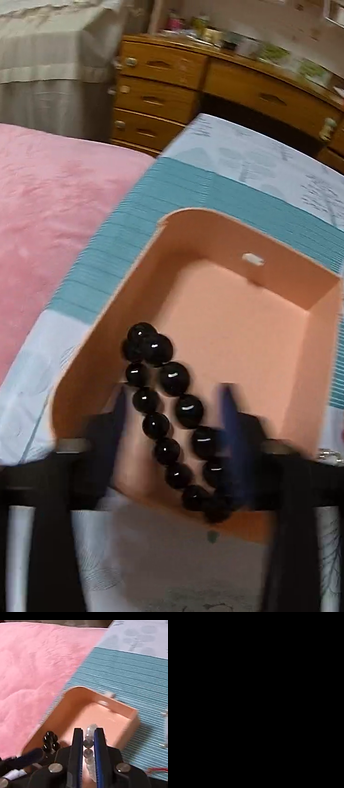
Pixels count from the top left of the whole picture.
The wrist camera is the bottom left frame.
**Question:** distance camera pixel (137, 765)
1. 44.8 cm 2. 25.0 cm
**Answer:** 2.

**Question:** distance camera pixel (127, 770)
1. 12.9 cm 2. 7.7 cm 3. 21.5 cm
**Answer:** 2.

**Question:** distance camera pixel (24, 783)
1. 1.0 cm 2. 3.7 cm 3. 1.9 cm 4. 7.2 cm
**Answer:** 4.

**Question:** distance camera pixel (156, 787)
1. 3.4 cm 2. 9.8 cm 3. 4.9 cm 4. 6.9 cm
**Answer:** 4.

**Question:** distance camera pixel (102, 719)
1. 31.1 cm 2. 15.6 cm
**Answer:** 1.

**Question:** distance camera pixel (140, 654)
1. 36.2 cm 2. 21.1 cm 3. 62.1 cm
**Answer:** 1.

